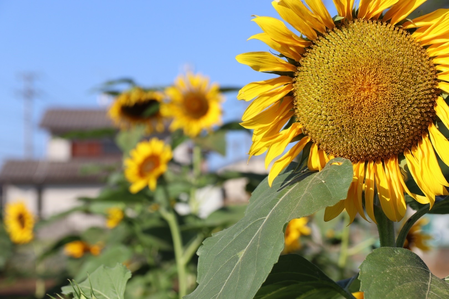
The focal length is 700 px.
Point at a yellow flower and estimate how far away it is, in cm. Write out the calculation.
Pixel: (193, 104)
Edges: (190, 72), (195, 136)
Size in pixels = √((195 - 190)² + (136 - 72)²) = 64 px
Real size ≈ 16.9 cm
Distance from the camera = focal length × real size / size in pixels = 700 × 16.9 / 64 = 184.8 cm
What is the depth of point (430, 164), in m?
0.804
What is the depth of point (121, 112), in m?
1.922
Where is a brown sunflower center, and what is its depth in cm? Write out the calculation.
Pixel: (365, 91)
Edges: (296, 110), (435, 72)
Size in pixels = √((435 - 296)² + (110 - 72)²) = 144 px
Real size ≈ 16.7 cm
Distance from the camera = focal length × real size / size in pixels = 700 × 16.7 / 144 = 81.2 cm
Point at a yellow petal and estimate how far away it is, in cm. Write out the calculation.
Pixel: (369, 190)
Edges: (369, 160), (374, 223)
Size in pixels = √((374 - 369)² + (223 - 160)²) = 63 px
Real size ≈ 7.2 cm
Distance from the camera = focal length × real size / size in pixels = 700 × 7.2 / 63 = 80.0 cm
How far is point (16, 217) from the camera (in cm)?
254.0
